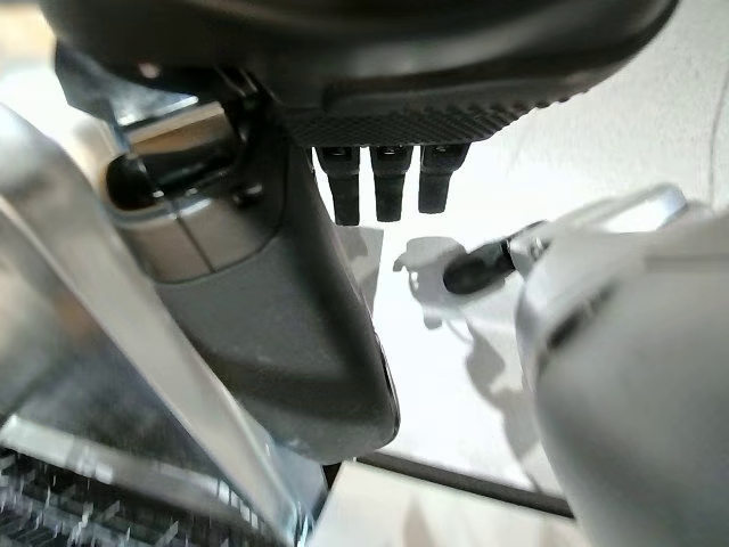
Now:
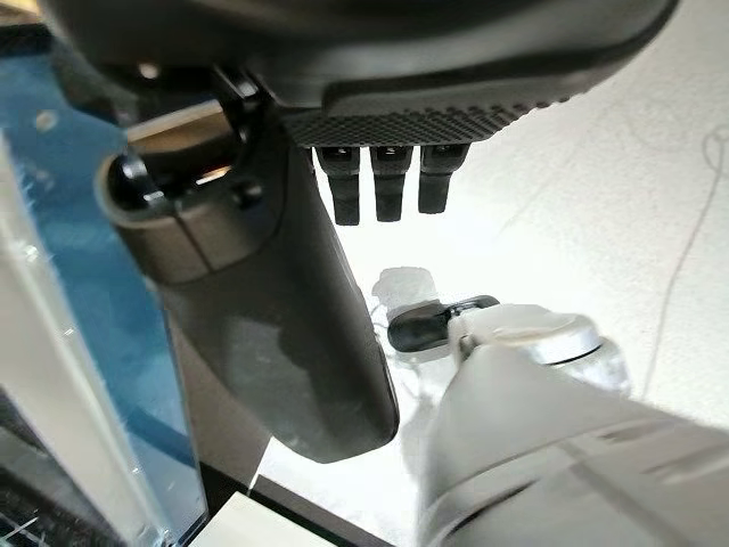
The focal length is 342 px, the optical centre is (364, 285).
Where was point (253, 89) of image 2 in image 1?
on the gripper
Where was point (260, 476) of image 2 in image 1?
hidden
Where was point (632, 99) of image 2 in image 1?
out of view
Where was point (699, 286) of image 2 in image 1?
out of view
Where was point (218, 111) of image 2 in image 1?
on the gripper
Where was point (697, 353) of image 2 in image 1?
out of view
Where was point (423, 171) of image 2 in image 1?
on the gripper
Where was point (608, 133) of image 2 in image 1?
hidden
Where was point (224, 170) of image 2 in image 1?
on the gripper
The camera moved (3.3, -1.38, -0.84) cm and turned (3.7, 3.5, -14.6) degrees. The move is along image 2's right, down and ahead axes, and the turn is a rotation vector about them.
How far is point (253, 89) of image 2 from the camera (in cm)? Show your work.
Same point in image 1: it moves with the camera, so can't triangulate
Estimated depth ≈ 5.1 cm
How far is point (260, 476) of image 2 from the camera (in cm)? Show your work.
Same point in image 1: hidden, so can't triangulate
Estimated depth ≈ 65.5 cm
